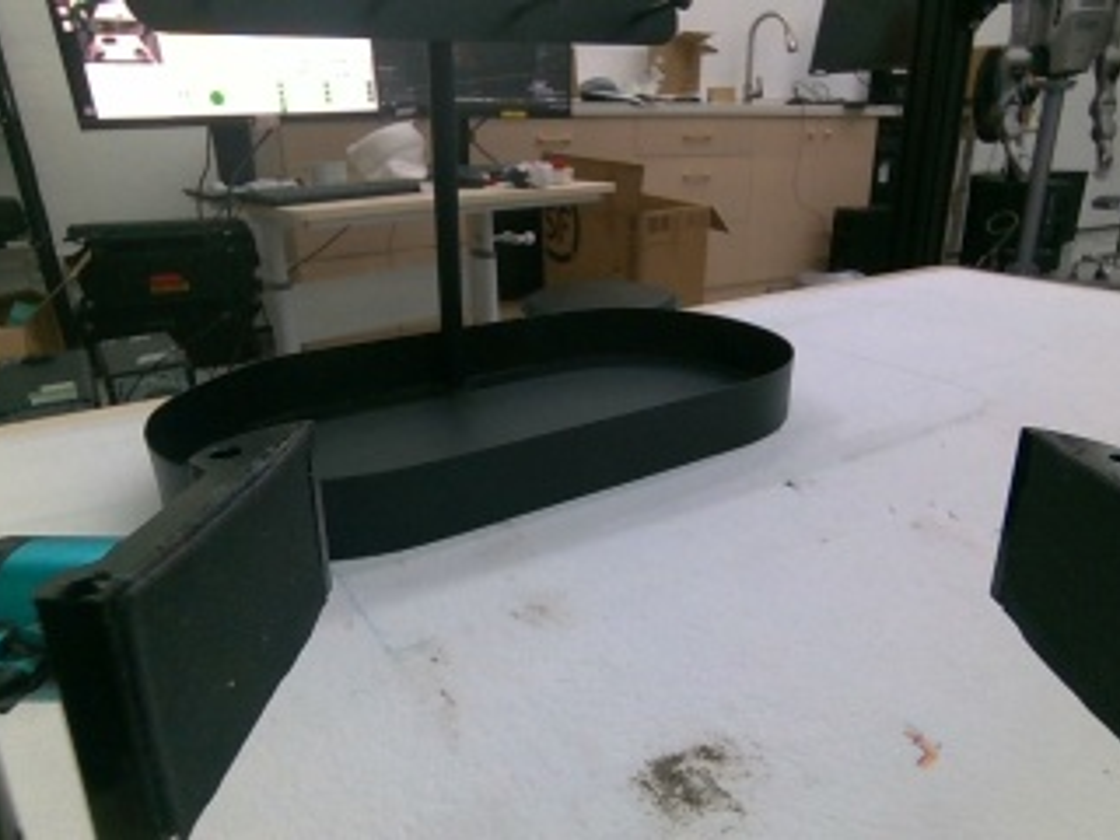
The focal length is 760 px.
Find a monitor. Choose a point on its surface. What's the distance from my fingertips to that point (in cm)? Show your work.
Where the fingertips would meet: pixel (649, 470), depth ≈ 11.4 cm
Monitor: pixel (148, 78), depth ≈ 144.7 cm
Ahead = object depth - fingertip depth = 144.7 - 11.4 = 133.3 cm
Right of the fingertips ≈ -84.8 cm
Down from the fingertips ≈ -66.3 cm
Total distance = √(ahead² + right² + down²) = √(133.3² + (-84.8)² + (-66.3)²) = 171.3 cm
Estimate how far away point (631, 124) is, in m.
2.850
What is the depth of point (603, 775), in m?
0.173
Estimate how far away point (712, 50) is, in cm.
316.3
